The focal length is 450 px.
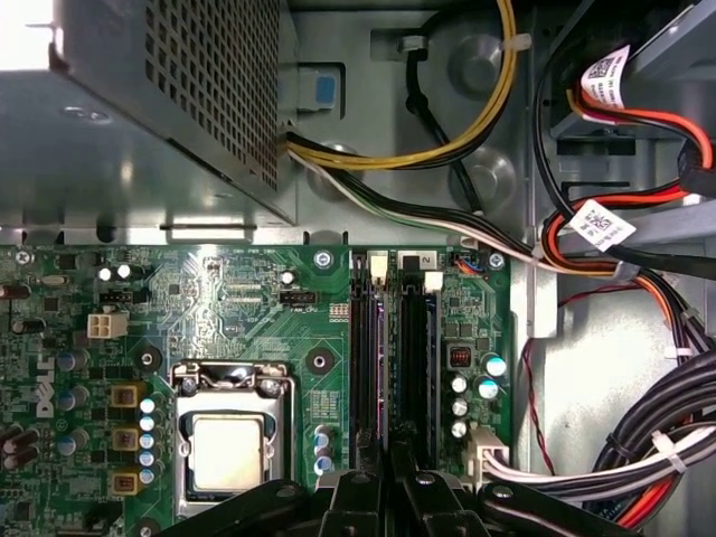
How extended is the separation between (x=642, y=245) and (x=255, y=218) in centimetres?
12.8

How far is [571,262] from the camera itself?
0.166 metres

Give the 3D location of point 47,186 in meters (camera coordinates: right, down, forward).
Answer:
(-0.080, -0.023, 0.114)

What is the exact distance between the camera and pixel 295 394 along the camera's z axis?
187 mm

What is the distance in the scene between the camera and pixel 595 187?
0.620 feet

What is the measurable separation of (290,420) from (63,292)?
0.377 feet

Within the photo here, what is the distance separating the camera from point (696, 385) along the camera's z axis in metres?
0.130

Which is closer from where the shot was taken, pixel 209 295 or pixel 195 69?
pixel 195 69

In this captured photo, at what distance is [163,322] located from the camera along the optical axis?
191 mm

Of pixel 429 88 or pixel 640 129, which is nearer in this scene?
pixel 640 129

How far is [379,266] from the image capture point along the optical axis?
6.86 inches

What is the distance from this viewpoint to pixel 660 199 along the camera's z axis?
124mm

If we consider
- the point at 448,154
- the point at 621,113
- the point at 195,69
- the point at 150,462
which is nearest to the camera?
the point at 195,69

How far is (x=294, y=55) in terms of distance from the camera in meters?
0.192

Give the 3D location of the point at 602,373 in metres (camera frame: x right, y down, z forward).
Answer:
(0.111, 0.044, 0.198)

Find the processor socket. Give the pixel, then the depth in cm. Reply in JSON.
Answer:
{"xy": [229, 449], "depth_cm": 18.4}

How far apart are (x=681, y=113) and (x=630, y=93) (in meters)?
0.036

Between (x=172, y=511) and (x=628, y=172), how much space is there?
0.800ft
